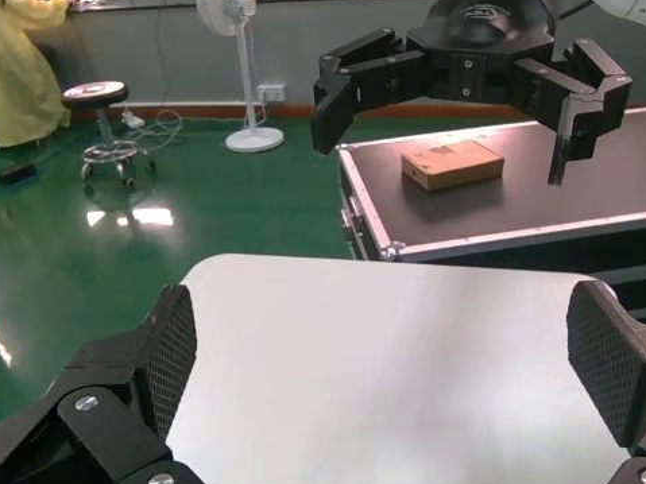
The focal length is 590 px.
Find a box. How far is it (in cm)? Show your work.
Location: (447, 166)
Endpoints: (407, 175), (495, 154)
Span in the image = √((495 − 407)² + (175 − 154)²) = 90 px
Actual span ≈ 25.8 cm
Distance from the camera = focal length × actual span ÷ span in the image = 590 × 25.8 ÷ 90 = 169.1 cm
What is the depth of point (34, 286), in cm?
214.1
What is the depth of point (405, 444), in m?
0.58
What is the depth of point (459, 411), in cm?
61.4
